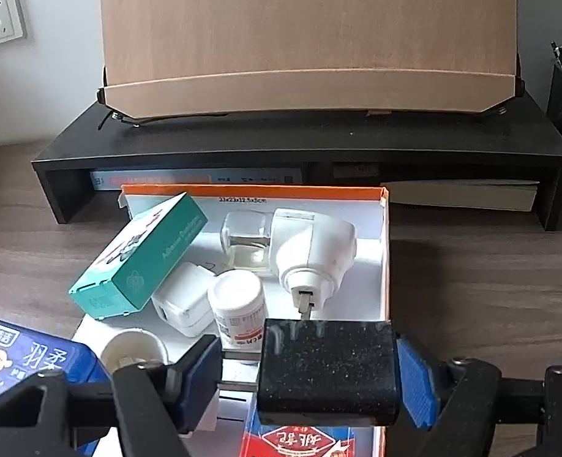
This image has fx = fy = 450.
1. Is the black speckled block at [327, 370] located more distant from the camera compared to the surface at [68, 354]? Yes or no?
no
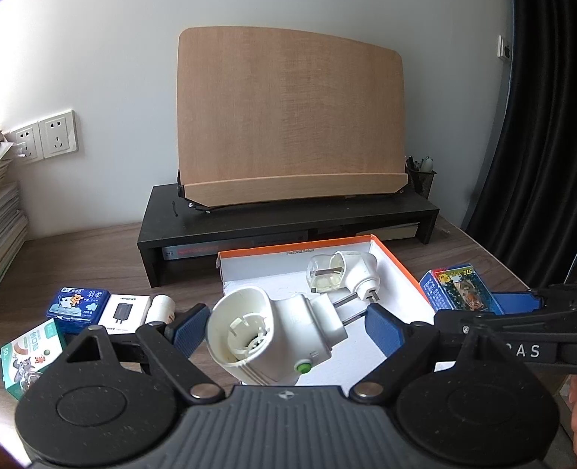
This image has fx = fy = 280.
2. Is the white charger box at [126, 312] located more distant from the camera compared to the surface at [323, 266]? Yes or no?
no
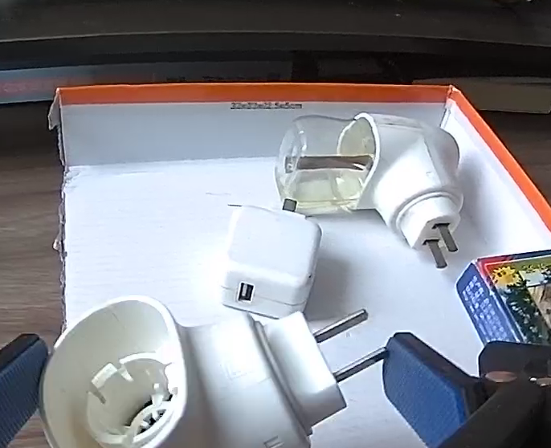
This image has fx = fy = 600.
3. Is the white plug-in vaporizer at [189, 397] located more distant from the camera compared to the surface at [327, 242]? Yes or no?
no
